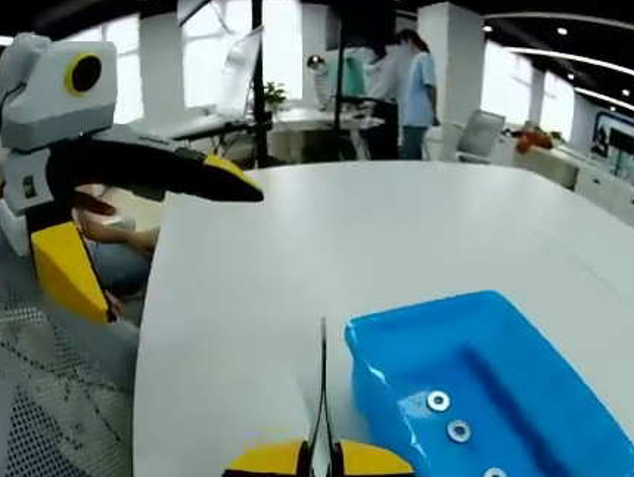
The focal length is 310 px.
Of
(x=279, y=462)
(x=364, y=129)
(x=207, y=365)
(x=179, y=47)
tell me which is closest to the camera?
(x=279, y=462)

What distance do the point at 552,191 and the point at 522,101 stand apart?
206.58 inches

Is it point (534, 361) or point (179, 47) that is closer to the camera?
point (534, 361)

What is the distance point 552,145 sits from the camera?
2338 mm

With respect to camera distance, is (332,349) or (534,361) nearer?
(534,361)

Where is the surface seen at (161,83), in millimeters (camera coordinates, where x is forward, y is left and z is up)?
(3352, 1984, 2107)

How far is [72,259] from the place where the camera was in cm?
8.7

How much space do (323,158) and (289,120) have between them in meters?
0.648

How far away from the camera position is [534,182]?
783 mm

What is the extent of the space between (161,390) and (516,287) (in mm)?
353

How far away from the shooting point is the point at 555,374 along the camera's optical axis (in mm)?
132

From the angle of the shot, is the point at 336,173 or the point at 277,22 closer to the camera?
the point at 336,173

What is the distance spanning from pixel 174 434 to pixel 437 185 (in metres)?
0.623

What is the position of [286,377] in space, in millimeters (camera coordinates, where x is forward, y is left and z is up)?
(195, 21, -93)

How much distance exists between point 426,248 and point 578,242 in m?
0.336

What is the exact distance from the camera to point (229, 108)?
0.778 m

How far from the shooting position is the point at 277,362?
207 mm

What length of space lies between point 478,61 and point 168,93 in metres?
3.994

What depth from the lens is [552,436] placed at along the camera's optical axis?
0.121 meters

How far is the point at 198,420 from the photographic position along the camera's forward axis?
0.160 metres

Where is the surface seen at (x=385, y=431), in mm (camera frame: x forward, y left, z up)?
(133, -35, -96)

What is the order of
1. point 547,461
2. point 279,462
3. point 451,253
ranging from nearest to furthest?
point 279,462, point 547,461, point 451,253

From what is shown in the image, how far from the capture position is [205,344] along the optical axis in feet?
0.723
